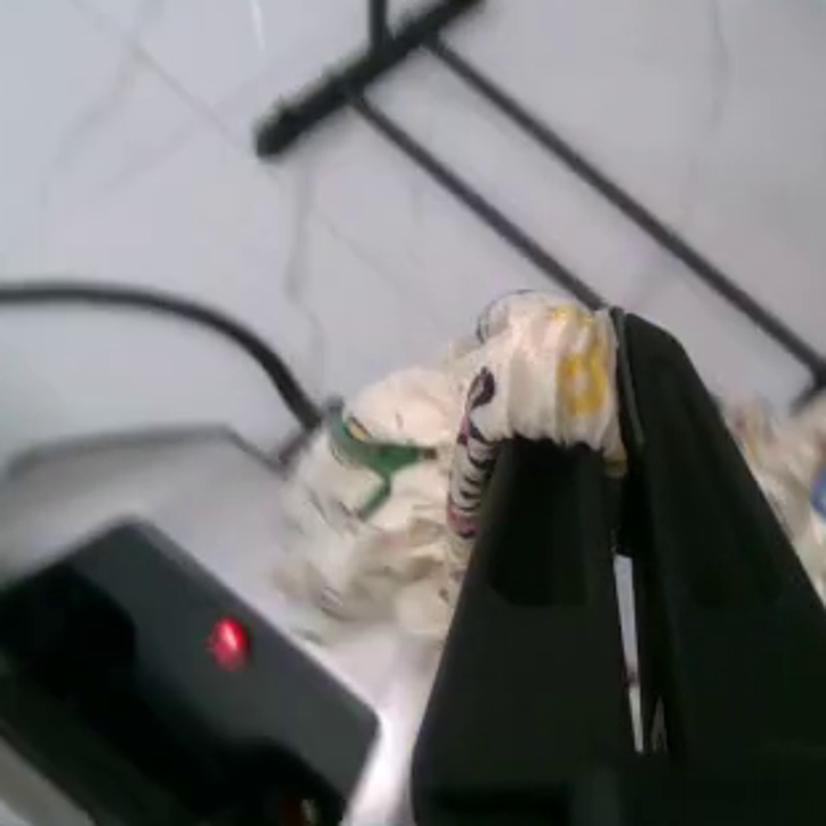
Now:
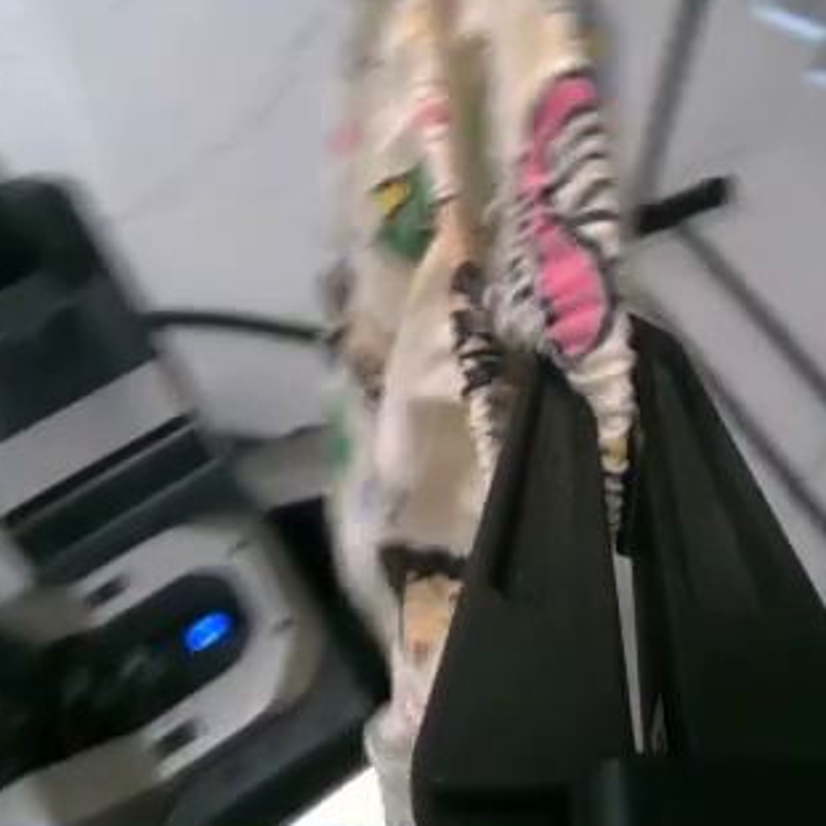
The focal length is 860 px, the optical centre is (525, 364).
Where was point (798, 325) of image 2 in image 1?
[588, 141]
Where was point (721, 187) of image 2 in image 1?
out of view
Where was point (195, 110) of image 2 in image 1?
out of view
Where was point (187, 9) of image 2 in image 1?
out of view
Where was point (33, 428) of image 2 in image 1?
out of view
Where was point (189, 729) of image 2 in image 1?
out of view
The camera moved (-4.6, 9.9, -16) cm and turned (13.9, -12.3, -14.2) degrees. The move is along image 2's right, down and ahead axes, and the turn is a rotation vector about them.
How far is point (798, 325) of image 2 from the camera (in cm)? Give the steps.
In image 1: (588, 141)
Lens distortion: small
Corrected for the turn = (588, 141) rotated by (-13.9, 12.3, 14.2) degrees = (802, 394)
Parallax in y = 394 - 325 = 69 px
Pixels from centre = 394 - 364 = 30 px
Depth = (focal length * move down - pixels from centre * move ahead) / parallax = (860 * 9.9 - 30 * (-16)) / 69 = (8514 - (-480)) / 69 = 8994 / 69 = 130.3 cm
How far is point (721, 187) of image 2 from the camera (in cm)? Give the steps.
In image 1: out of view, so can't triangulate
Depth by eye ~ 141.1 cm
